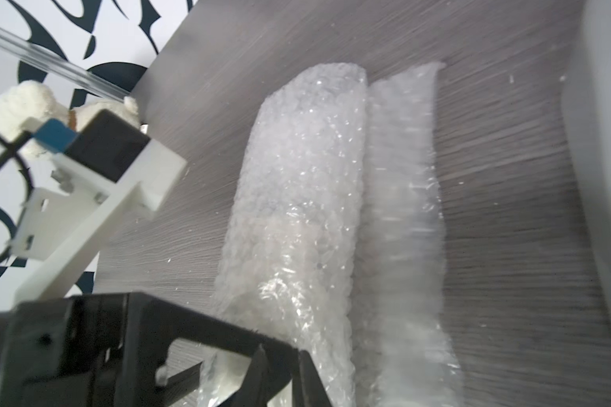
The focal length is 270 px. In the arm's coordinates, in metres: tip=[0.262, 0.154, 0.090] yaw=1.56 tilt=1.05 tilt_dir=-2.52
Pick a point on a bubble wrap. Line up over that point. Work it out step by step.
Bubble wrap: at (284, 273)
Spot straight below the gripper: (389, 342)
Error right in the image ≈ -0.025 m
Error up in the image ≈ 0.032 m
Image right, in the arm's axes = (cos(yaw), sin(yaw)) = (cos(1.56), sin(1.56)) = (0.011, 1.000)
Image up, in the arm's axes = (-sin(yaw), cos(yaw)) = (-1.000, 0.011)
Move = error right × image right + error up × image up = -0.025 × (0.011, 1.000) + 0.032 × (-1.000, 0.011) = (-0.032, -0.025) m
New position = tip + move = (0.262, 0.154) + (-0.032, -0.025) = (0.230, 0.129) m
Length of the move = √((-0.032)² + (-0.025)²) = 0.041 m
Lined up already (within 0.02 m)? 0.041 ≥ 0.02, so no
